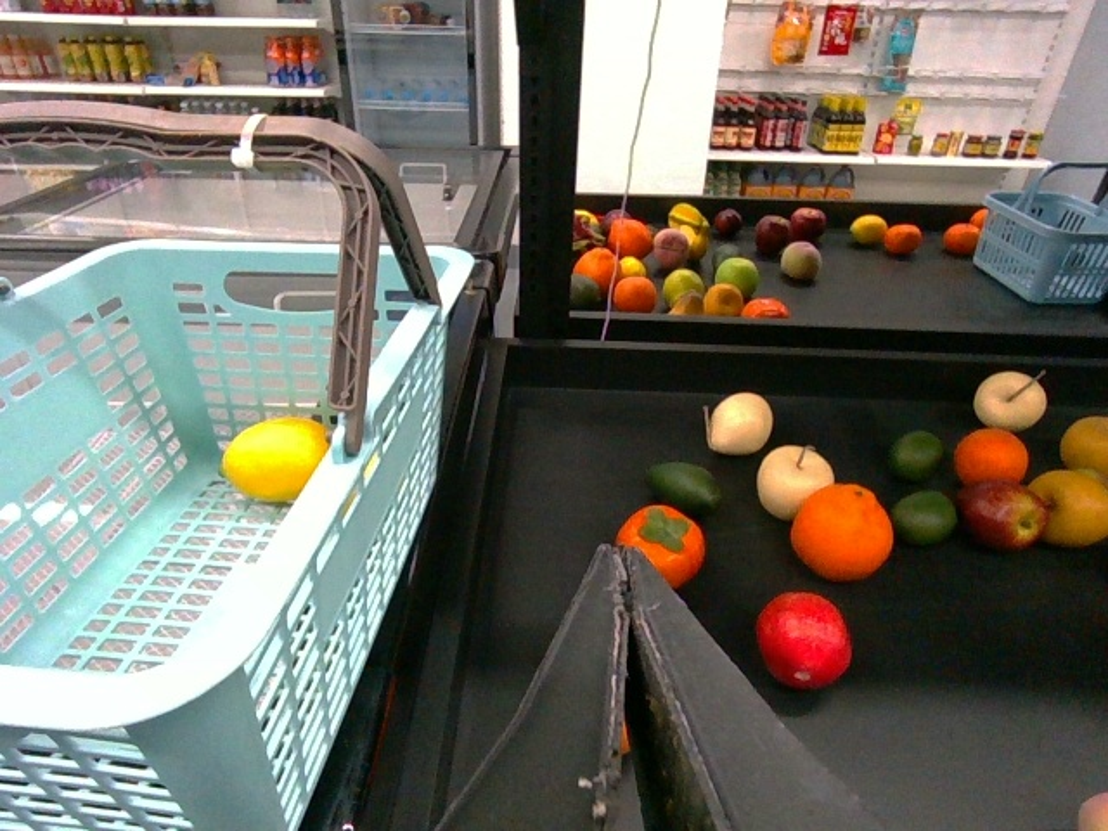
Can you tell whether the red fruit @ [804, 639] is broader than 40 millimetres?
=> Yes
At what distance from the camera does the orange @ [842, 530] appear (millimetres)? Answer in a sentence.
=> The camera is 672 millimetres from the orange @ [842, 530].
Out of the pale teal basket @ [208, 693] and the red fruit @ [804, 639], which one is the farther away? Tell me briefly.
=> Probably the red fruit.
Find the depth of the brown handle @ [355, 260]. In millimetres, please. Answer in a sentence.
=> It's about 264 millimetres away.
